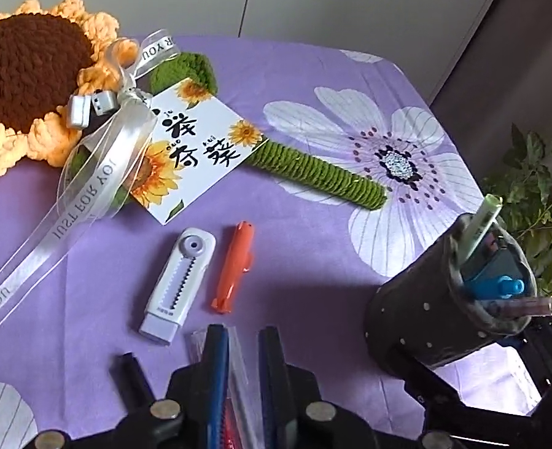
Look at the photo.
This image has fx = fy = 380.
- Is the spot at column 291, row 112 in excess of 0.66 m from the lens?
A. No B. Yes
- A
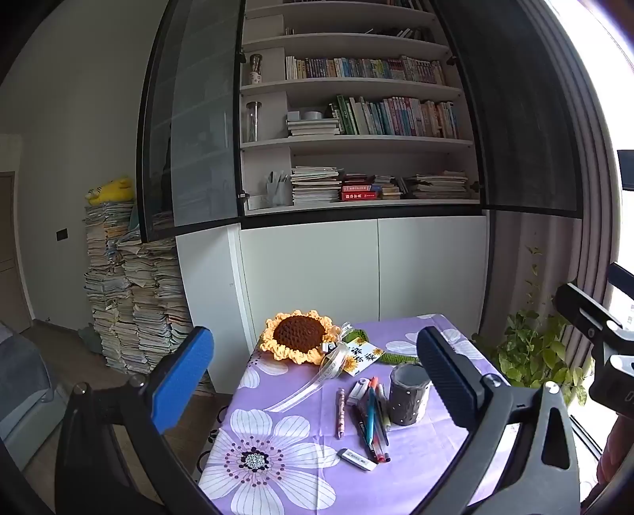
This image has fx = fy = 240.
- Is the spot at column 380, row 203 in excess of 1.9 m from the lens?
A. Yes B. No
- B
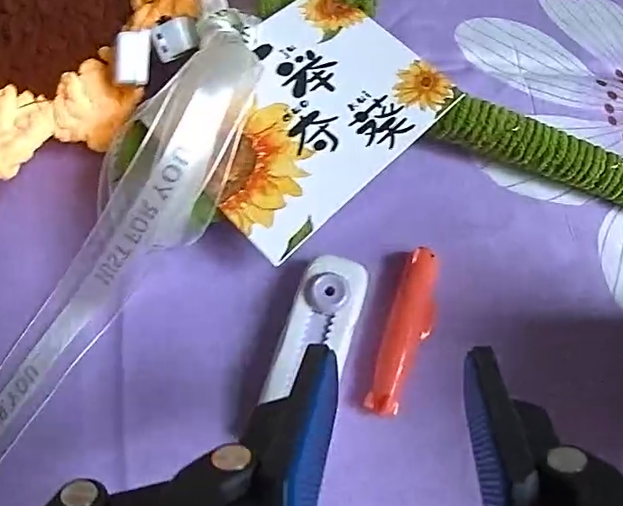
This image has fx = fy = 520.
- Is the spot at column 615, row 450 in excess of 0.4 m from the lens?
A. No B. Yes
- A
